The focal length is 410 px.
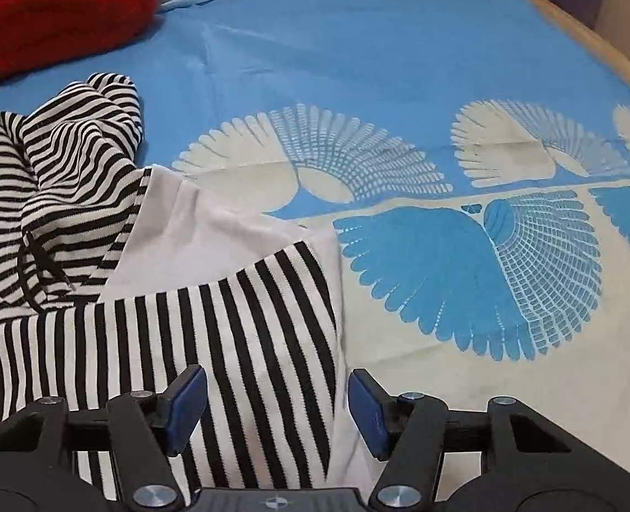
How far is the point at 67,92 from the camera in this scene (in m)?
0.385

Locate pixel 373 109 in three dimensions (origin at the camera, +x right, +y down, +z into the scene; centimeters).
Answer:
(6.8, -16.5, 44.5)

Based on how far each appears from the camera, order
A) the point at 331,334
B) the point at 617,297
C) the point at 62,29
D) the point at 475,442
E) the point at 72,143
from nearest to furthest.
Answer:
the point at 475,442 → the point at 331,334 → the point at 617,297 → the point at 72,143 → the point at 62,29

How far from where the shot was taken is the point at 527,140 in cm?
42.9

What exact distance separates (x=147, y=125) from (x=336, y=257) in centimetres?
28.2

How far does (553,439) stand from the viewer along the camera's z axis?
6.9cm

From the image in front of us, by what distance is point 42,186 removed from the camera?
0.356 meters

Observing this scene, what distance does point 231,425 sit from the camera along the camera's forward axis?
236mm

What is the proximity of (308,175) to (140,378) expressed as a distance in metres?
0.228

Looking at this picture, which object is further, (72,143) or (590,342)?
(72,143)

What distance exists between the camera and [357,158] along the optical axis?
39.2 cm

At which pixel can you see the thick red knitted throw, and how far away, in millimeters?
(4,0), 406 millimeters

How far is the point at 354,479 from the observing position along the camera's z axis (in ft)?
0.725

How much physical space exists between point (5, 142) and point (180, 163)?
21.8cm

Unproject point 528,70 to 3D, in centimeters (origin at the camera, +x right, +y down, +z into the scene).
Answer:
(33.9, -29.2, 54.3)

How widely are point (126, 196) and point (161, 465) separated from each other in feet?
0.967

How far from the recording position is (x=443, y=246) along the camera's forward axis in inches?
13.01

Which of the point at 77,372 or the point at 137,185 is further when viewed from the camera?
the point at 137,185
